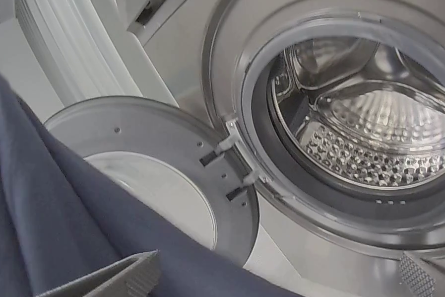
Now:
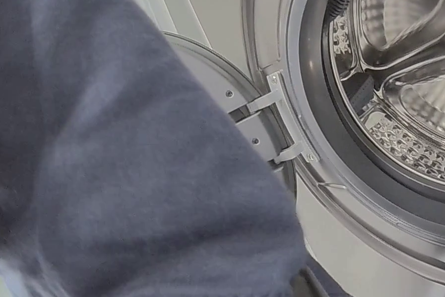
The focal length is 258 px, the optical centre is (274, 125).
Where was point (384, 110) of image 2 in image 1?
[319, 120]
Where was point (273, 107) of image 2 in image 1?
[233, 147]
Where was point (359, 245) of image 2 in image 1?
[313, 236]
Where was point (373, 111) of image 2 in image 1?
[310, 122]
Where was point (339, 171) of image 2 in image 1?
[290, 188]
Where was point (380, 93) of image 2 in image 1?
[314, 107]
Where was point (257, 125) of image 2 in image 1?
[223, 163]
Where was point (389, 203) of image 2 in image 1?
[329, 206]
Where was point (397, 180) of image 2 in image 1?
[333, 188]
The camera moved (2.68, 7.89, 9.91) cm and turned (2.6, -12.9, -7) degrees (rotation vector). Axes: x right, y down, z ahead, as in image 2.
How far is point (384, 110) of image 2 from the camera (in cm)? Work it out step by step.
Match in image 1: (319, 120)
Lens distortion: too large to triangulate
Depth ~ 55.1 cm
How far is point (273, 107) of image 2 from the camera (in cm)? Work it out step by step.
Match in image 1: (233, 147)
Lens distortion: small
Corrected for the turn = (233, 147) rotated by (-2.6, 12.9, 7) degrees = (288, 157)
Disparity in y = 157 - 107 = 50 px
Pixels from centre = 157 - 125 = 32 px
Depth = (focal length * move down - pixels from centre * move ahead) / disparity = (258 * 7.89 - 32 * 9.91) / 50 = (2035.62 - 317.12) / 50 = 1718.5 / 50 = 34.4 cm
